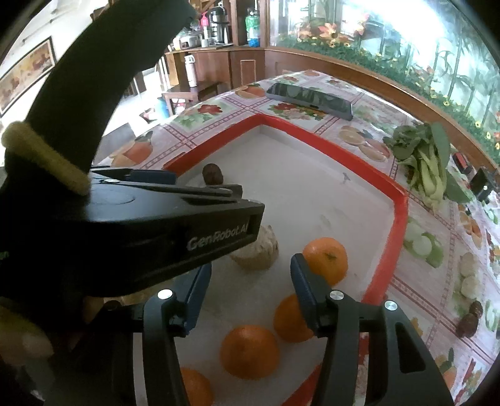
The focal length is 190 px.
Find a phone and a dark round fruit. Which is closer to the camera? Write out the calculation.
Phone: at (336, 106), depth ≈ 28.6 cm
Dark round fruit: at (212, 174), depth ≈ 18.1 cm
Comparison: 18.1 < 28.6
Closer to the camera: dark round fruit
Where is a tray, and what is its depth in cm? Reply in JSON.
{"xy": [316, 189], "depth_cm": 18.0}
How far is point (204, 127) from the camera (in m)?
0.25
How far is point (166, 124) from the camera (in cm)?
25.6
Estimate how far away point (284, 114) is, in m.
0.28
